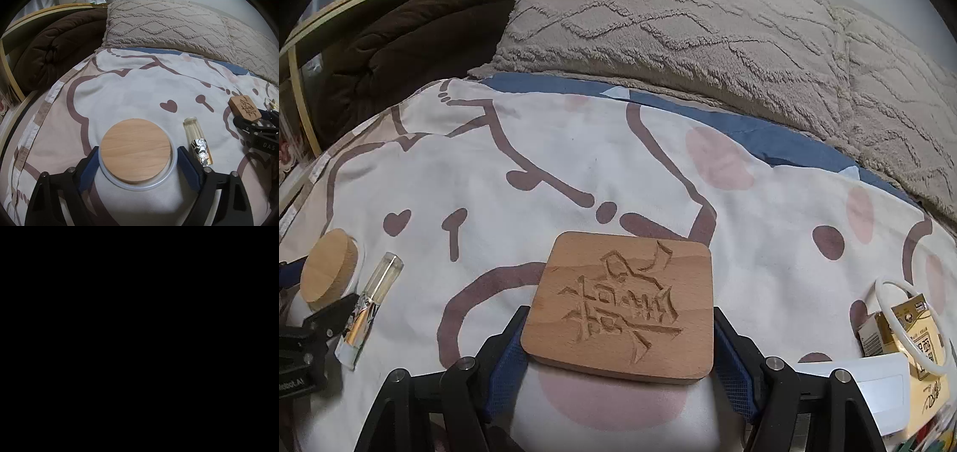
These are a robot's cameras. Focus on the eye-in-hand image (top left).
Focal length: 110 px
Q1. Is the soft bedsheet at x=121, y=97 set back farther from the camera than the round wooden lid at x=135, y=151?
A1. yes

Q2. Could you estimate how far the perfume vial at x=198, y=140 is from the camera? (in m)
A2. 0.105 m

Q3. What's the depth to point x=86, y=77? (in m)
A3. 0.168 m

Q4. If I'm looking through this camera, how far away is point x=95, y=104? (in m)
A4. 0.146 m

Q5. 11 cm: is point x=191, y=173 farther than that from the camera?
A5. no

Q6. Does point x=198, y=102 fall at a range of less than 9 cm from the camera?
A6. no

